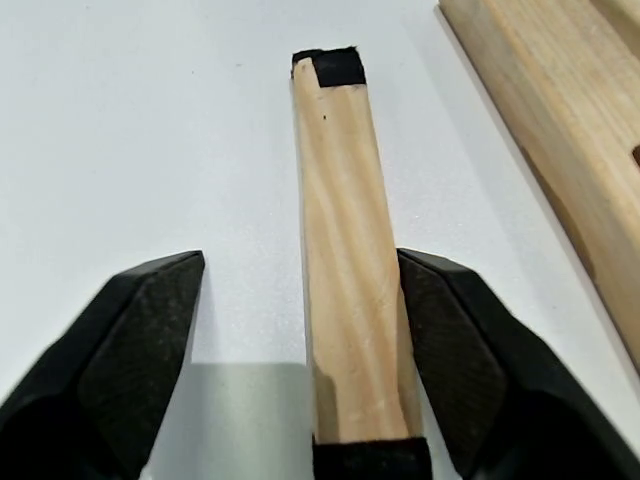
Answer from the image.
depth to pixel x=279, y=254:
4.0 inches.
dist pixel x=478, y=161 to pixel x=464, y=186:
0.5 inches.
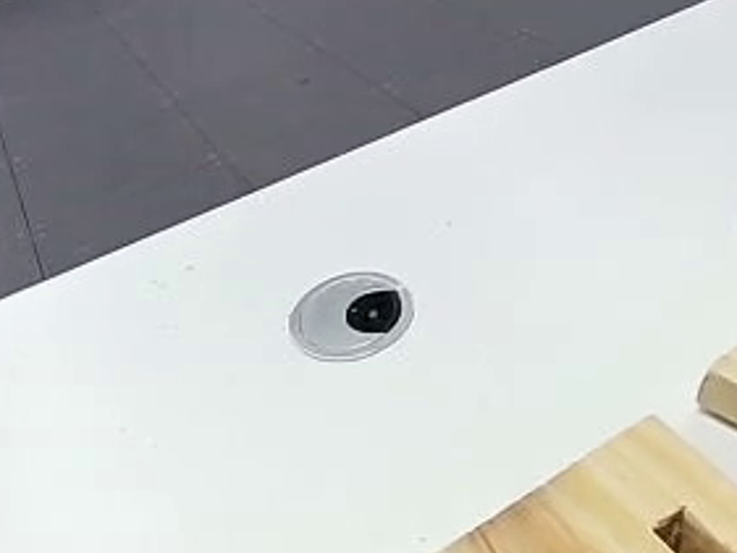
depth to pixel x=730, y=357:
11.8 inches.
dist pixel x=573, y=281 to pixel x=169, y=255:
9.5 inches.
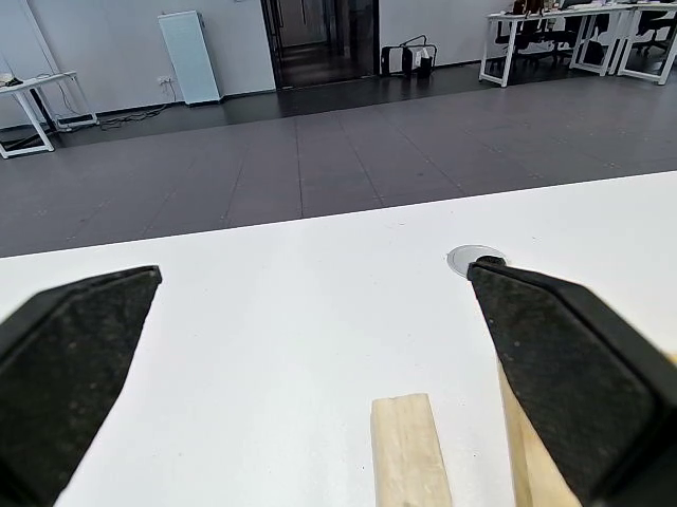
depth to pixel x=229, y=361:
11.0 inches.
dist pixel x=124, y=351 to pixel x=544, y=214:
18.8 inches.
